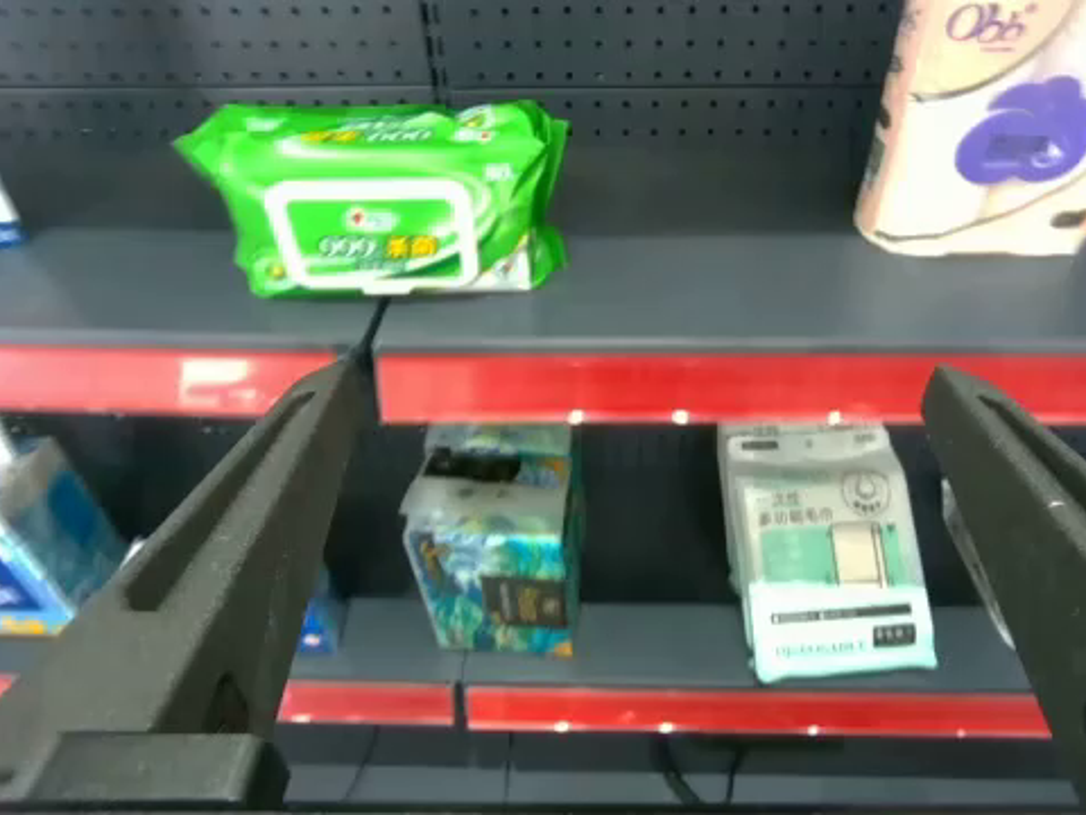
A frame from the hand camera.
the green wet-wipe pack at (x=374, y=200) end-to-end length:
7.6 inches
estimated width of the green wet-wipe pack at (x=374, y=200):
4.4 inches
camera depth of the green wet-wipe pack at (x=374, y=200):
16.8 inches
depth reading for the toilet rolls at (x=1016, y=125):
17.5 inches
